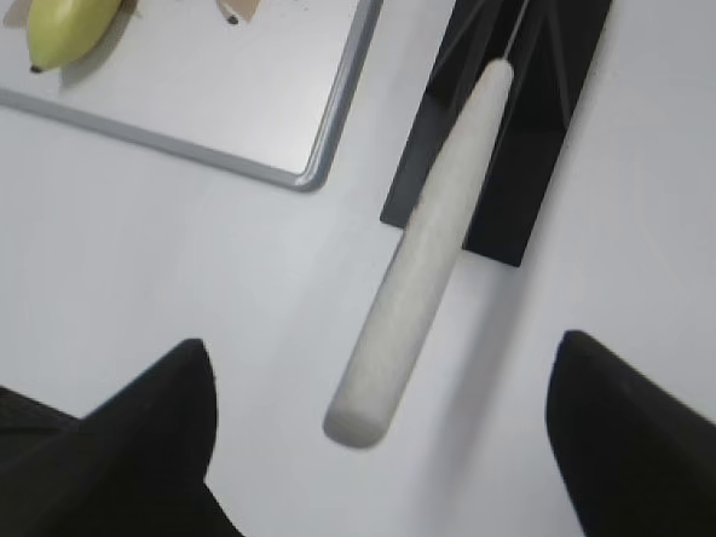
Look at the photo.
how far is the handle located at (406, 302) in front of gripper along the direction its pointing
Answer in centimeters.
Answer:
5.0
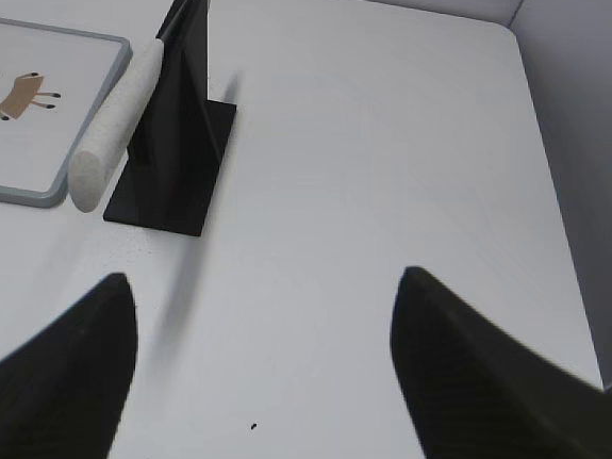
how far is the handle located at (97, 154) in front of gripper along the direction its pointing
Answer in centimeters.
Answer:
14.9
